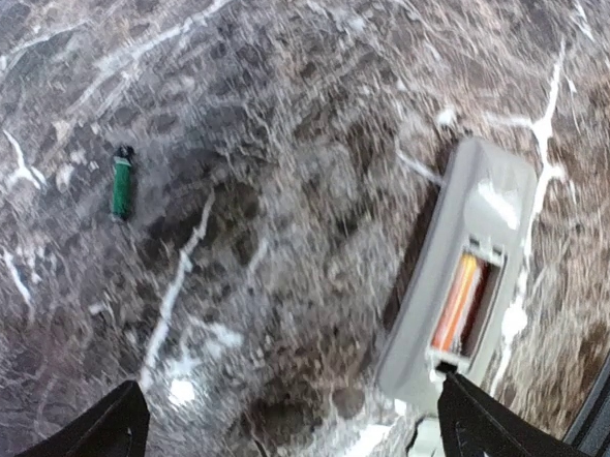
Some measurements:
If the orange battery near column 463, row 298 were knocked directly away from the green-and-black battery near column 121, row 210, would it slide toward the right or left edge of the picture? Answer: right
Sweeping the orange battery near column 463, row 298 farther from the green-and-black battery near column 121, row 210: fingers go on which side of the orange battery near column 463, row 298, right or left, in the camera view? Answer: left
